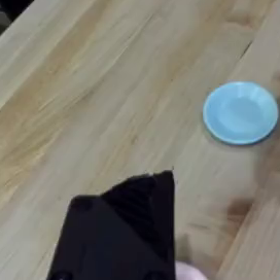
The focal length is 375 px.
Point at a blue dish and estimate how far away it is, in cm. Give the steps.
Location: (241, 111)
Edge pixels: (203, 113), (278, 113)
Apparent size = 278 - 203 = 75 px
Physical size: about 7.9 cm
Depth = focal length * physical size / apparent size = 375 * 7.9 / 75 = 39.5 cm
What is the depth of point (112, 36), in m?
0.493
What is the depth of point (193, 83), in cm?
44.1
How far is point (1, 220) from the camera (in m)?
0.392
